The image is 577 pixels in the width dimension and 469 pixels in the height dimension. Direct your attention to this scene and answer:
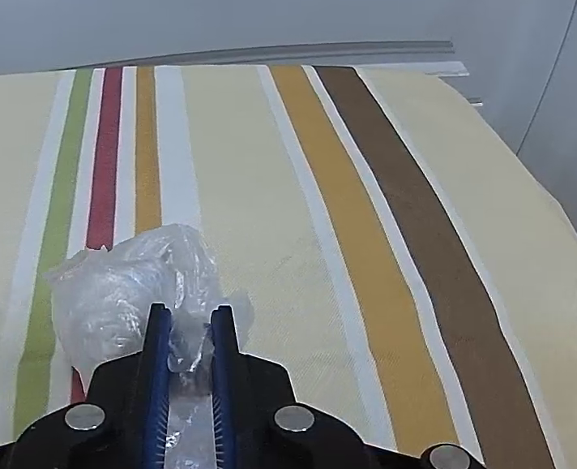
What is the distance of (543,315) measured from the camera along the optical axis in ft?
0.682

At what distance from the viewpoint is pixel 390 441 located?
0.531 feet

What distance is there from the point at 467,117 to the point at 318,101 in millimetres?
104

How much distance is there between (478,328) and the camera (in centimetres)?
19.9

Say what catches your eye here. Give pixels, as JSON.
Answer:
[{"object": "crumpled clear plastic wrap", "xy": [127, 284]}]

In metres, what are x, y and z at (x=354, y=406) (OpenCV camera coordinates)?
(0.025, 0.060, 0.169)

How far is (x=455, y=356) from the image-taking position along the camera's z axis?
0.189 m

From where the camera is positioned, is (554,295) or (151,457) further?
(554,295)

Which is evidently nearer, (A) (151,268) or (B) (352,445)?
(B) (352,445)

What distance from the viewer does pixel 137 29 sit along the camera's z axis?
408 mm

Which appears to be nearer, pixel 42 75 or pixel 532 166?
pixel 42 75

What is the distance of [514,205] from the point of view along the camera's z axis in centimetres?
25.8

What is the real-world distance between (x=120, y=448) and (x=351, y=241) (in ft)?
0.528

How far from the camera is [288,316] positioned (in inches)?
7.55

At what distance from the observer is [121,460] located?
0.239 feet

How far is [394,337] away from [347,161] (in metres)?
0.106

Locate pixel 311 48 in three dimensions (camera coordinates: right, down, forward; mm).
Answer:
(29, -192, 497)

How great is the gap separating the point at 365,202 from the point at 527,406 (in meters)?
0.122
